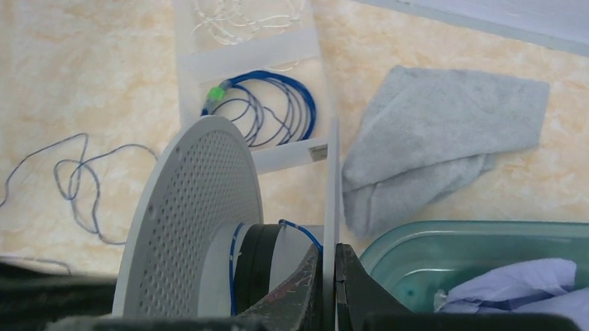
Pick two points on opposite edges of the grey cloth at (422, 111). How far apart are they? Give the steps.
True span ~ 16.0 cm
Endpoints: (396, 66), (465, 185)
Span in pixels = sqrt((465 - 396)**2 + (185 - 66)**2) = 138 px
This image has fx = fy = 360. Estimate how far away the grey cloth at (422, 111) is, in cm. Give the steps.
Depth = focal length * true span / span in pixels = 360 * 16.0 / 138 = 41.7 cm
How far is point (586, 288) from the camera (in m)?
0.320
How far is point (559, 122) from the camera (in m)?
0.422
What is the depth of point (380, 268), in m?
0.338
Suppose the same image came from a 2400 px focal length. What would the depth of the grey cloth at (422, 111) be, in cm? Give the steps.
Depth = focal length * true span / span in pixels = 2400 * 16.0 / 138 = 278.3 cm
